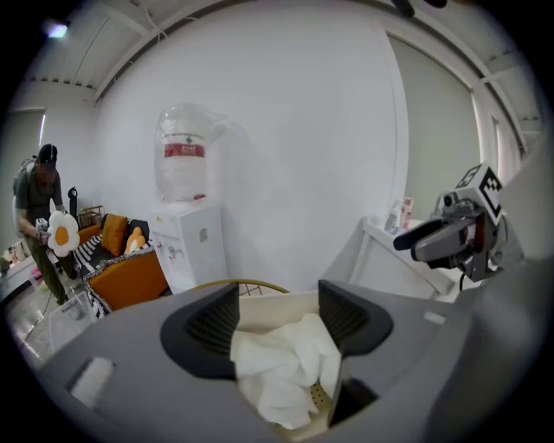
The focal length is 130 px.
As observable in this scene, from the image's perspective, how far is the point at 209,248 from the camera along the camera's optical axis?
633mm

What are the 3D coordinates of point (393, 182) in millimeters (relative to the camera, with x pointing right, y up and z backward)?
(612, 201, -553)

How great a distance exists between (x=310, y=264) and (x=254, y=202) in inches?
19.21

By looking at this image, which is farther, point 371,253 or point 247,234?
point 247,234

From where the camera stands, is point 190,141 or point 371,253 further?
point 371,253

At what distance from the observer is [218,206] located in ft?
2.234

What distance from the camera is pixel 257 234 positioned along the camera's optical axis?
0.736 m

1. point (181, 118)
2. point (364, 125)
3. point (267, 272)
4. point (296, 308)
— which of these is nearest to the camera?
point (296, 308)

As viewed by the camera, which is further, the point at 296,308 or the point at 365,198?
the point at 365,198

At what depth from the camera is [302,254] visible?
0.735m

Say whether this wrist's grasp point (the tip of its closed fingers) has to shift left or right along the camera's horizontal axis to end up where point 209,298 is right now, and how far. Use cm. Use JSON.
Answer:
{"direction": "left", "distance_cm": 4.7}

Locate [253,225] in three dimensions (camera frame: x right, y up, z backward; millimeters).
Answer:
(-150, -35, -724)

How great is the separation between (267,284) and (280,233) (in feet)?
1.280

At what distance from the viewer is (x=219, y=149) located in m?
0.627

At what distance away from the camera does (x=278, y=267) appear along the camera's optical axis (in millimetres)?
782

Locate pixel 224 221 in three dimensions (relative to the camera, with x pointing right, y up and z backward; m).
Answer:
(-0.329, -0.011, -0.739)

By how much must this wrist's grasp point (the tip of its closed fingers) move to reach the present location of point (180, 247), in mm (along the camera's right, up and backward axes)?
(-439, -68, -367)

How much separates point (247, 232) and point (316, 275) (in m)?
0.507

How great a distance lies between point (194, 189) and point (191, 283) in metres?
0.467

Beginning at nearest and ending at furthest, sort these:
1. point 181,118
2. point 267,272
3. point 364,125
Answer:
point 181,118, point 364,125, point 267,272

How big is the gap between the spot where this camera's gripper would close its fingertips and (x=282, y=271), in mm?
730

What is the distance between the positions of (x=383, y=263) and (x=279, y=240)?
0.539 meters

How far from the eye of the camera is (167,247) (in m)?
0.500

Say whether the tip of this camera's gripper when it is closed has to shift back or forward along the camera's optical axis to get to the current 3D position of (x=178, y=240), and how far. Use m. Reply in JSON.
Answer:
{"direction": "forward", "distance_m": 0.359}

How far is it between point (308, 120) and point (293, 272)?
85.9 centimetres

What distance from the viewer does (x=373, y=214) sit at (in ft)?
2.021

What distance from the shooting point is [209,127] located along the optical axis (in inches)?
21.05
